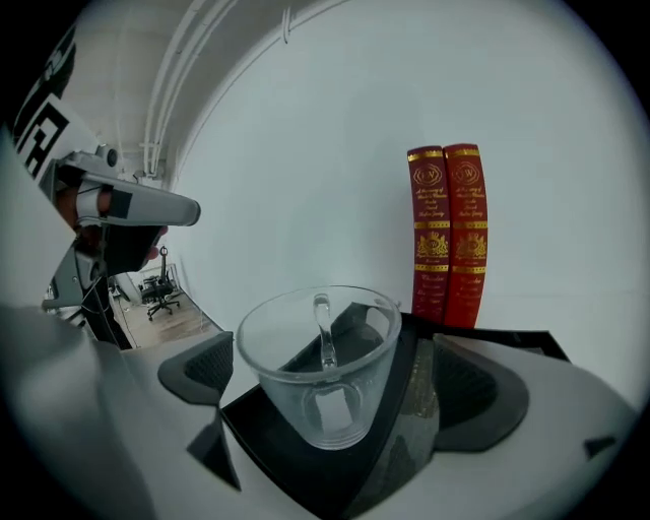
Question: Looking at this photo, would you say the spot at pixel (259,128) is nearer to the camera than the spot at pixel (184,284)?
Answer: Yes.

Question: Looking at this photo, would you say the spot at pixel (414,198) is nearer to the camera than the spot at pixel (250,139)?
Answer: Yes.

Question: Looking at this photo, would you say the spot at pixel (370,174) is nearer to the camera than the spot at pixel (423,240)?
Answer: No.

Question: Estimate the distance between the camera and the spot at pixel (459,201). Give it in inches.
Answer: 5.8 inches.

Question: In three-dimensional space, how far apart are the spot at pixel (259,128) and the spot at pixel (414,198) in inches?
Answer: 29.1 inches.

